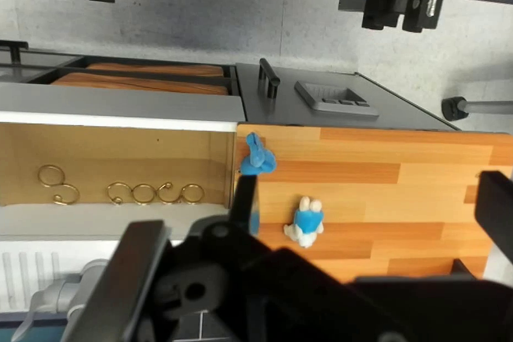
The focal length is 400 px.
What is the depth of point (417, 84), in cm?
110.2
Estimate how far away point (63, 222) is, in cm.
56.2
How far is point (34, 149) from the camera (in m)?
0.564
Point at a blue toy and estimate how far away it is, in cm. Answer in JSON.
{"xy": [258, 164], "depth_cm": 50.0}
